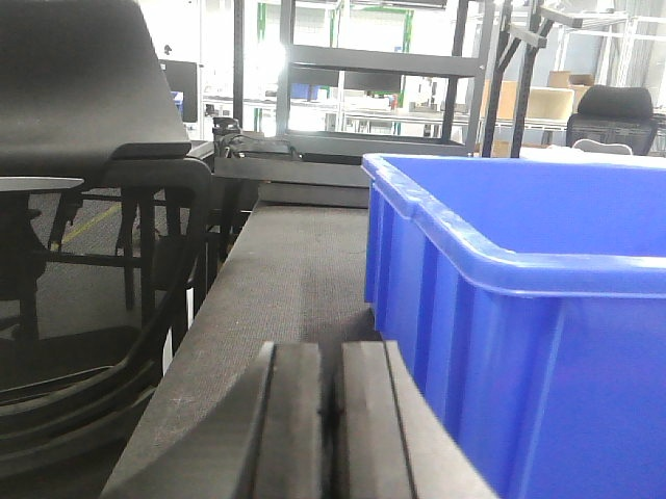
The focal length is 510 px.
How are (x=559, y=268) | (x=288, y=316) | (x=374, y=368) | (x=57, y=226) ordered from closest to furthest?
1. (x=374, y=368)
2. (x=559, y=268)
3. (x=288, y=316)
4. (x=57, y=226)

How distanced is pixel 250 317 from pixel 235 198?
0.891m

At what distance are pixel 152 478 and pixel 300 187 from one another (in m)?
0.963

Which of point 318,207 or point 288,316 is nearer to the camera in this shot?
point 288,316

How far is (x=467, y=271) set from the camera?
23.5 centimetres

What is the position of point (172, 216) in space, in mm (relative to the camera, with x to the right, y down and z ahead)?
(-198, -15, 700)

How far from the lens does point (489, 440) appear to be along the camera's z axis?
0.257 meters

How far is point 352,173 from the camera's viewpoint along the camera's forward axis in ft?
3.269

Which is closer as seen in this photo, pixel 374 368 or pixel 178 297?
pixel 374 368

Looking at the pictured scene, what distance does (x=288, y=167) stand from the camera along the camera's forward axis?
3.246ft

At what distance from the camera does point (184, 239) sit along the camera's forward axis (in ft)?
2.392

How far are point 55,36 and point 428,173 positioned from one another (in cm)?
46.2

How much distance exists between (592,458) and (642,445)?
0.026 meters

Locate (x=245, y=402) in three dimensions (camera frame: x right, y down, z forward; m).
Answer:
(-0.012, 0.028, 0.083)

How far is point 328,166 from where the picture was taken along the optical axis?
3.267ft

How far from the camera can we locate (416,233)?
0.349 meters

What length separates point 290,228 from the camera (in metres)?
0.878

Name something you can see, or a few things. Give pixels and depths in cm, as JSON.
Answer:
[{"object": "belt", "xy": [280, 271], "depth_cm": 67.2}]
